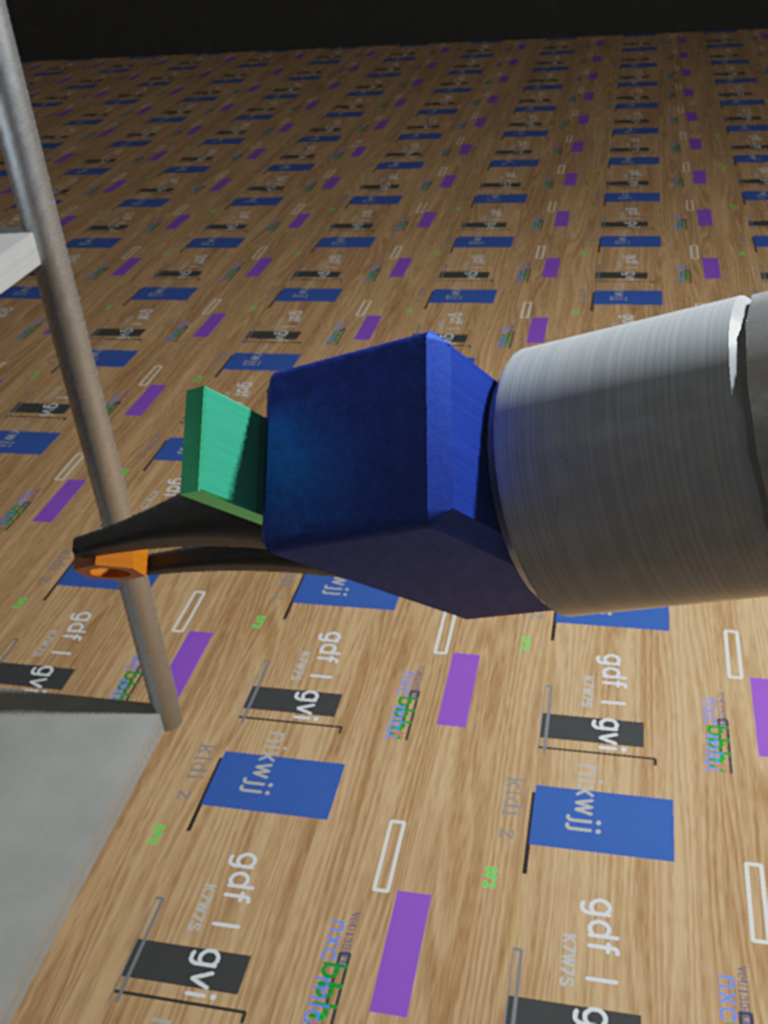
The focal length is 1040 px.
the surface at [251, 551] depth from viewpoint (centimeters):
30.8
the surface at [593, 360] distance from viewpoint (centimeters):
21.9
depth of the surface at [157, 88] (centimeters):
251.7
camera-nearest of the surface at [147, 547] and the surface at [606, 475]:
surface at [606, 475]
